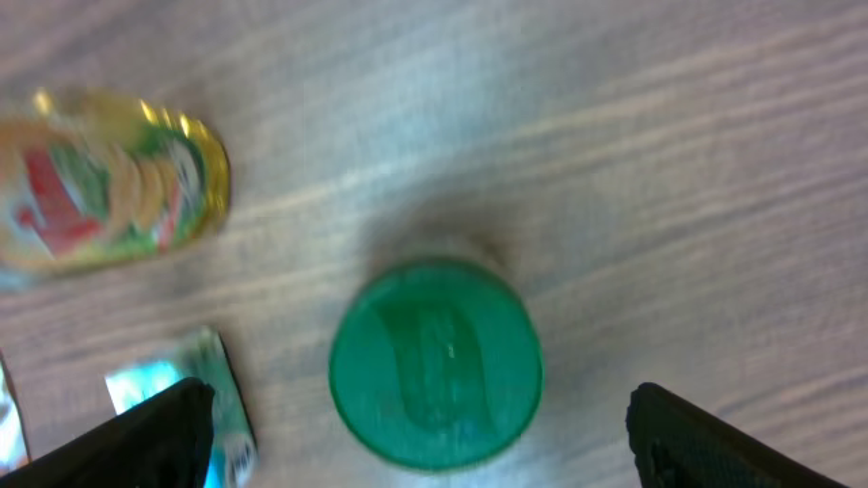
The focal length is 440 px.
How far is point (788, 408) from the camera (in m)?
0.22
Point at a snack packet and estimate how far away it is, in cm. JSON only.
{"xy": [115, 167], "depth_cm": 13.7}
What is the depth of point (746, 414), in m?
0.22
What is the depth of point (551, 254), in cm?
21.0
